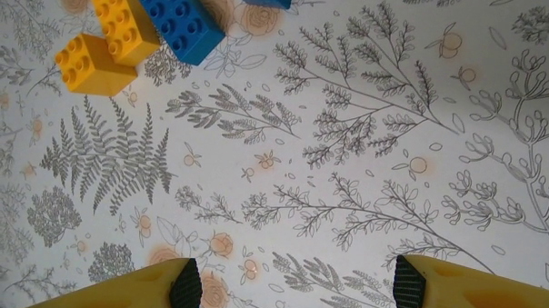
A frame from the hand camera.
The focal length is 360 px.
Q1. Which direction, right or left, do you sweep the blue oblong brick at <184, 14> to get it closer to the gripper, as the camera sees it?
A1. right

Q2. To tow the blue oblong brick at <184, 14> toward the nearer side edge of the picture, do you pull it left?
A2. yes

